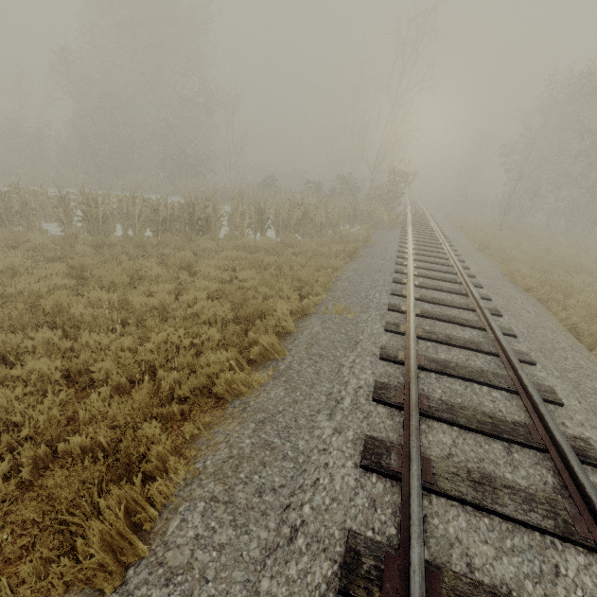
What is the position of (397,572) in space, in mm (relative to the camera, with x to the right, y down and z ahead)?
(714, 1973, 2179)

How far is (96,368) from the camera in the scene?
472cm

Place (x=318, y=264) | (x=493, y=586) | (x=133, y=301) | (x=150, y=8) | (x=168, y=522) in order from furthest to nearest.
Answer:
(x=150, y=8) > (x=318, y=264) > (x=133, y=301) > (x=168, y=522) > (x=493, y=586)

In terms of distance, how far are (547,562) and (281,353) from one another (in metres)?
3.74

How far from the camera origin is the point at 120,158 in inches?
1182

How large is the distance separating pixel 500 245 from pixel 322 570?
66.8ft

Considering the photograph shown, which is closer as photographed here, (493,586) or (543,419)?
(493,586)

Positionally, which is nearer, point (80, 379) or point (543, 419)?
point (543, 419)

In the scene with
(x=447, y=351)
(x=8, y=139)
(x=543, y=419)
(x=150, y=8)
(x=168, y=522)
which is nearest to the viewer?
(x=168, y=522)

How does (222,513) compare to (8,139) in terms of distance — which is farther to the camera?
(8,139)

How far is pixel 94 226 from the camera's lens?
11.6 m

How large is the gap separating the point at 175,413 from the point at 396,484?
295 centimetres

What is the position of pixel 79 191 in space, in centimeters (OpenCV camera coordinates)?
(-924, -452, 1279)

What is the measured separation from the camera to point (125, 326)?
6.11 m

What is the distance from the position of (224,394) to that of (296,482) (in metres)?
1.73

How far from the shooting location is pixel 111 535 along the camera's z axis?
236 centimetres

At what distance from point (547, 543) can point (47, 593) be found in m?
4.07

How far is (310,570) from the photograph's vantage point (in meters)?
2.20

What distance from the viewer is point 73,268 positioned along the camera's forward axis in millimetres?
8723

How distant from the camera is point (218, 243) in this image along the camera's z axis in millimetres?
12219

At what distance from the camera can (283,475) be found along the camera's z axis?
3021mm

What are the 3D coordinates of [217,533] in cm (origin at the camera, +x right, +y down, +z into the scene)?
(-67, 193, 249)

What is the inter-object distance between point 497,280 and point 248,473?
10.5 meters
